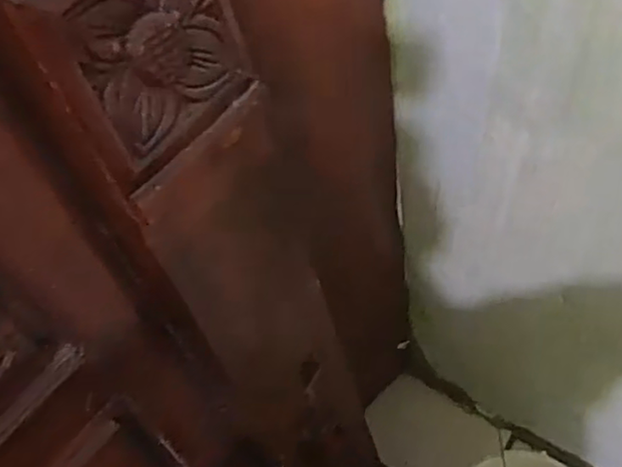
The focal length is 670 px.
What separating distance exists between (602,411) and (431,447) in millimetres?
305

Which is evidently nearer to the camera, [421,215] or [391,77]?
[391,77]

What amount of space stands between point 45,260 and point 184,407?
0.633ft

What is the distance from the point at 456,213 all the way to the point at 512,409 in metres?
0.373

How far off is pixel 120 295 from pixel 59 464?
0.118 m

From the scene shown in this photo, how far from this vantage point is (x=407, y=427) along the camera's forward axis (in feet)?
3.338

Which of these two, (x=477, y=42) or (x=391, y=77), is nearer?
(x=477, y=42)

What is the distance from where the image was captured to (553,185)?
59.1 cm

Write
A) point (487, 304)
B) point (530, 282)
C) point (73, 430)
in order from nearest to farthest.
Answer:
point (73, 430), point (530, 282), point (487, 304)

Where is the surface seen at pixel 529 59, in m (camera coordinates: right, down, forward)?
(0.172, -0.137, 0.513)

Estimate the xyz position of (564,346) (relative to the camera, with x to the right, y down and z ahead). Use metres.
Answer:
(0.304, 0.135, 0.765)

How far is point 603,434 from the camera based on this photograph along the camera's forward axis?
83.3 centimetres

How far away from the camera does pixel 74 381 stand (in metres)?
0.450

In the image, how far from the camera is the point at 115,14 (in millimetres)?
324

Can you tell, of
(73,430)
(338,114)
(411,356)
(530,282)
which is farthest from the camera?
(411,356)

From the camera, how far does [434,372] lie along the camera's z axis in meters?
0.997

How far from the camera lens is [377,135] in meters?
0.640

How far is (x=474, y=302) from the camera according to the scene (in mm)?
814

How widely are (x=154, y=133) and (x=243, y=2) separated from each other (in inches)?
5.45

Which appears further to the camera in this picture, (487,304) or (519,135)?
(487,304)

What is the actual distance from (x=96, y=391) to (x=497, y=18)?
0.397m

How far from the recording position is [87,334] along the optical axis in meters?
0.450

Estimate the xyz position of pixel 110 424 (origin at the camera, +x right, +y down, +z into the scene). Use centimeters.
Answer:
(-13.9, 13.6, 48.5)
